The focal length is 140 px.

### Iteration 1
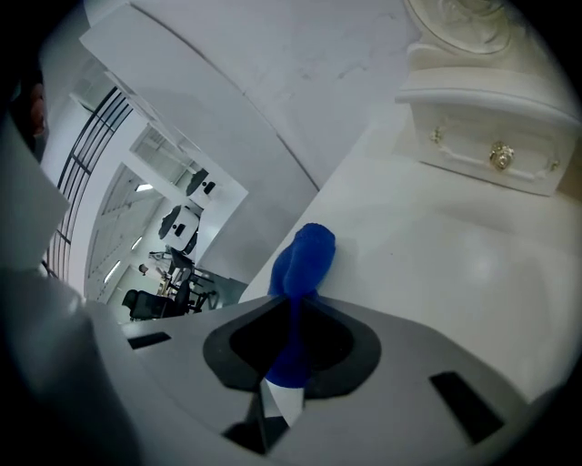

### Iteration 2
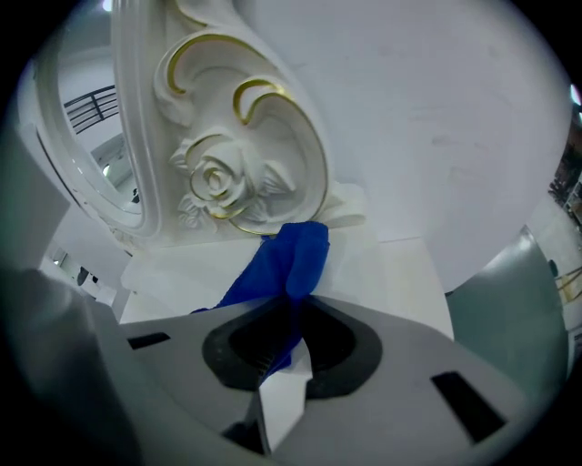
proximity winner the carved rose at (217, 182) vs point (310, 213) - the carved rose at (217, 182)
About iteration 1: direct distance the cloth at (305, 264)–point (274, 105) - 50.3 centimetres
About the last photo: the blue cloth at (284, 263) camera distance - 11.4 centimetres
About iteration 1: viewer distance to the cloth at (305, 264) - 11.3 centimetres
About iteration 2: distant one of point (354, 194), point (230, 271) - point (230, 271)
